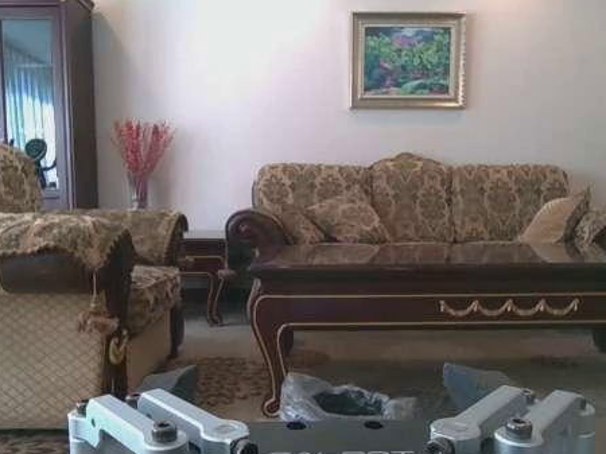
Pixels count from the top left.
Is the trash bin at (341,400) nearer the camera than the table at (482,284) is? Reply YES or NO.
YES

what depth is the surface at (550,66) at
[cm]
375.1cm

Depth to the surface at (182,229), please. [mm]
2424mm

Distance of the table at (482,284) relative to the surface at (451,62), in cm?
246.7cm

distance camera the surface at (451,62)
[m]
3.738m

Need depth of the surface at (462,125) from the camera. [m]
3.766m

